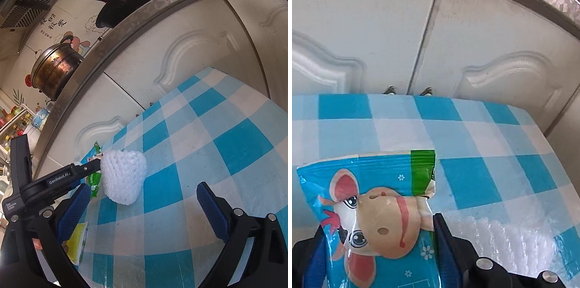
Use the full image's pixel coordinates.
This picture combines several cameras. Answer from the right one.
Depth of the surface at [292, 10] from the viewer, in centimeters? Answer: I'd say 15.8 centimeters.
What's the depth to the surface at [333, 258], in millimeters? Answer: About 89 millimeters from the camera.
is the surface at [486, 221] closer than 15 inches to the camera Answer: Yep.
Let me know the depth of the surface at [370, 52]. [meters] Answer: 0.235 meters from the camera.
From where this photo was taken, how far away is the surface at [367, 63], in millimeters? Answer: Approximately 244 millimeters.
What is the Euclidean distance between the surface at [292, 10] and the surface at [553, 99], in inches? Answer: About 19.5 inches apart.
